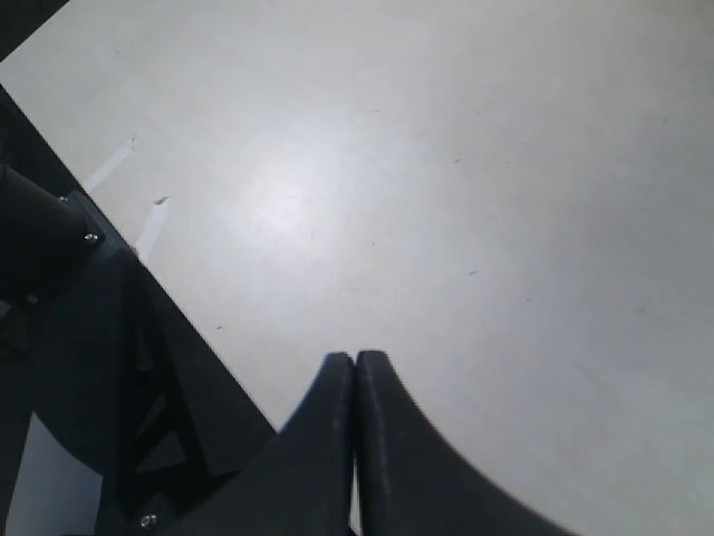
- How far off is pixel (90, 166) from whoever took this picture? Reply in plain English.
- Somewhere near 0.598 meters.
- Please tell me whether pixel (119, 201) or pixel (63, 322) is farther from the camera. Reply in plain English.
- Pixel (119, 201) is more distant.
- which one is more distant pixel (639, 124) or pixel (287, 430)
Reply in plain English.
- Pixel (639, 124) is further away.
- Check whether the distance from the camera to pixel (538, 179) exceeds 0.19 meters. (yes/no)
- Yes
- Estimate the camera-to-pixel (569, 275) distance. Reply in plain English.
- It's roughly 0.344 meters from the lens.
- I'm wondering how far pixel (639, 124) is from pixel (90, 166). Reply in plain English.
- Around 0.527 meters.
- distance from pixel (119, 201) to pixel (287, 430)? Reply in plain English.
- Best guess: 0.522 meters.
